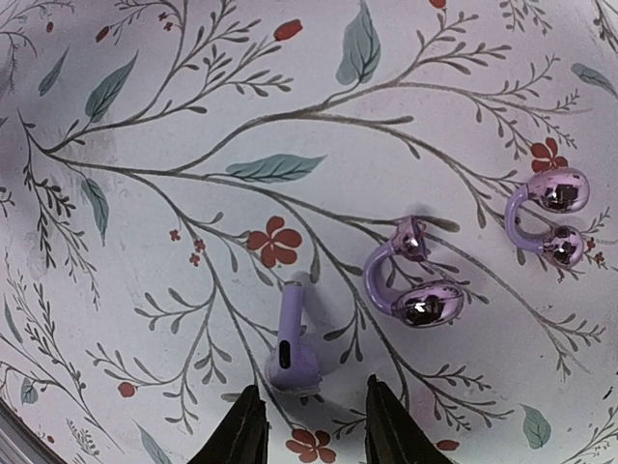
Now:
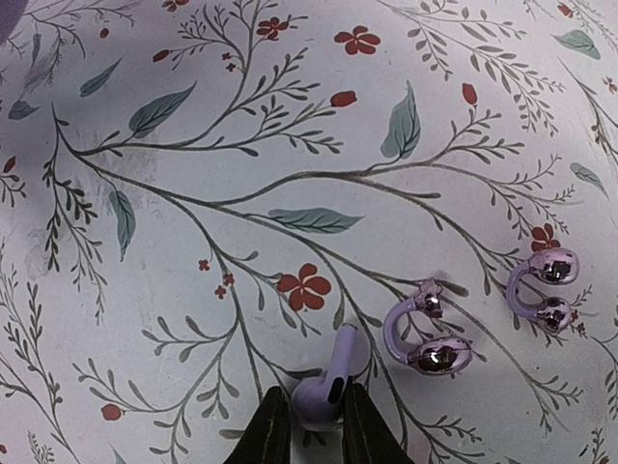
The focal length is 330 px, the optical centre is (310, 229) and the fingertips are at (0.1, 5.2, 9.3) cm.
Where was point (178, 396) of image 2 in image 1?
[178, 367]
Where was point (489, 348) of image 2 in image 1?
[490, 288]
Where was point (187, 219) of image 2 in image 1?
[152, 192]
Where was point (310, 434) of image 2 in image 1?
[306, 396]
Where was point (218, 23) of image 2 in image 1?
out of view
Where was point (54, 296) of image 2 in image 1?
[57, 291]
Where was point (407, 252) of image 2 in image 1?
[380, 189]
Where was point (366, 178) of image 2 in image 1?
[323, 112]
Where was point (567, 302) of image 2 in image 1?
[578, 231]
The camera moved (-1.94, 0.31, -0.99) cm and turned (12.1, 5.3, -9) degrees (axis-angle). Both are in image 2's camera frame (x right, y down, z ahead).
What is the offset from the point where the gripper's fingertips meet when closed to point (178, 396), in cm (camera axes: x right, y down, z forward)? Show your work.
In image 1: (178, 367)
Lens distortion: large, but it mostly cancels out here
Without the rotation = (178, 367) rotated by (-12.1, -5.3, 9) degrees = (93, 437)
Disparity in x = 93 − 178 = -85 px
Pixels from centre = 93 − 310 = -217 px
Depth = (focal length × move right − pixels from centre × move ahead) ÷ disparity = (330 × (-1.94) − (-217) × (-0.99)) ÷ (-85) = (-640.2 − 214.83) ÷ (-85) = -855.03 ÷ (-85) = 10.1 cm
Right of the camera ≈ -4.7 cm
Down from the camera ≈ 6.0 cm
Offset = (right, down, depth) − fingertips = (-4.7, 6.0, 10.1) − (0.1, 5.2, 9.3) = (-4.8, 0.8, 0.8) cm
Between the fingers? maybe
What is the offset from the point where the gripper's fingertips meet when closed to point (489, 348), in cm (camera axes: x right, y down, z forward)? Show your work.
In image 1: (490, 288)
Lens distortion: too large to triangulate
Depth by eye ≈ 9.4 cm
Right of the camera ≈ 6.0 cm
Down from the camera ≈ 4.0 cm
Offset = (right, down, depth) − fingertips = (6.0, 4.0, 9.4) − (0.1, 5.2, 9.3) = (5.9, -1.2, 0.1) cm
Between the fingers? no
